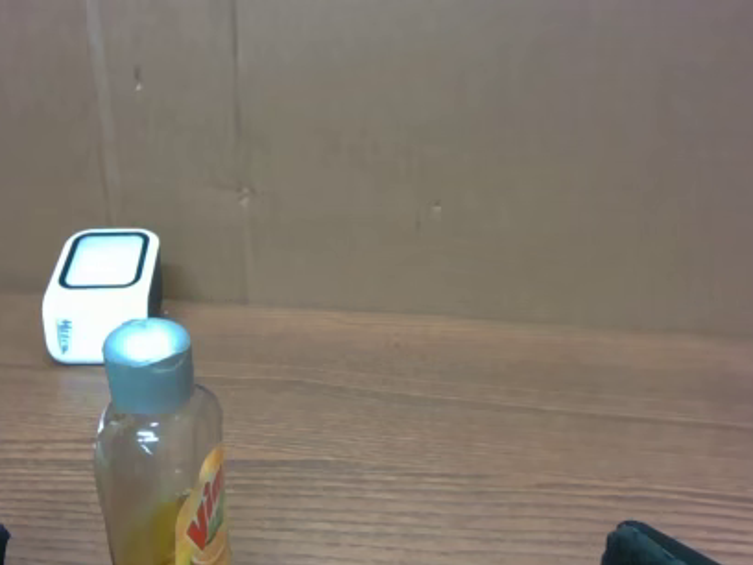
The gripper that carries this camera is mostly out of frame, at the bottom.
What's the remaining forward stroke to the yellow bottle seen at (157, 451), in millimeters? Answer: 106 mm
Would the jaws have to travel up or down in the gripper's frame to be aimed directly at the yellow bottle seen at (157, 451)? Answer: down
